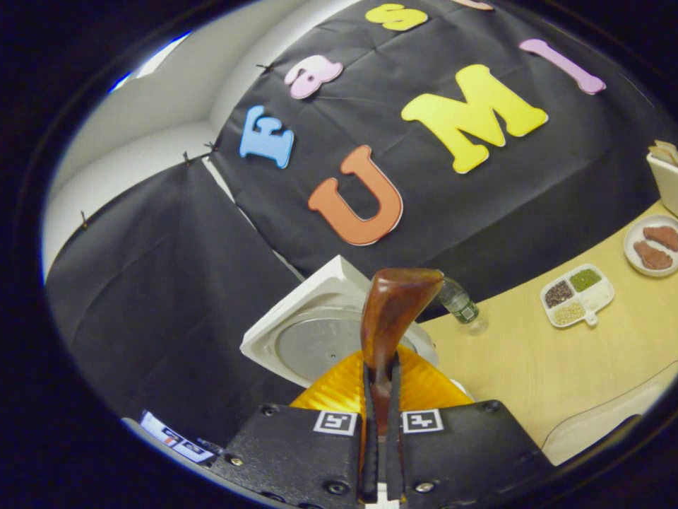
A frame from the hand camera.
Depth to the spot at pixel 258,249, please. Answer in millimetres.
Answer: 871mm
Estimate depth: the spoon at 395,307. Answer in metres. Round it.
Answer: 0.08m
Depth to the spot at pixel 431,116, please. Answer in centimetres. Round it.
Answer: 47cm
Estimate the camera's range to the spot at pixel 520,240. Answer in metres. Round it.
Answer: 0.47m
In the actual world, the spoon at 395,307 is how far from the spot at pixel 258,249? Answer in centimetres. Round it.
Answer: 86cm
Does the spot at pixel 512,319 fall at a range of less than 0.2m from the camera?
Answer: no
